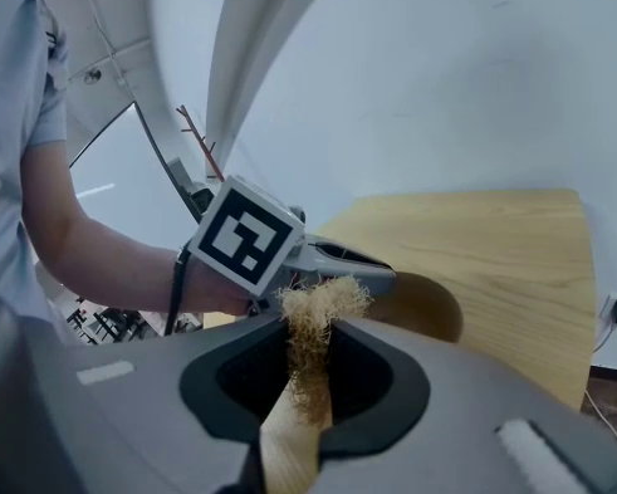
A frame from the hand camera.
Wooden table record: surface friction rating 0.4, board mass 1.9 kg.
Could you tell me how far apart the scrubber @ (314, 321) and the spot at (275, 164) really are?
~39.1 inches.

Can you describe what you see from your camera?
Your gripper's jaws hold a bristly tan brush-like object near a light wooden table, while a person's arm reaches in beside a second gripper carrying a black-and-white marker cube.

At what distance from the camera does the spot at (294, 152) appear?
~29.6 inches.

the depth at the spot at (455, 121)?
~10.3 inches.

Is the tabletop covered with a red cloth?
No, it's bare.

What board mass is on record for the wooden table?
The recorded board mass is 1.9 kg.

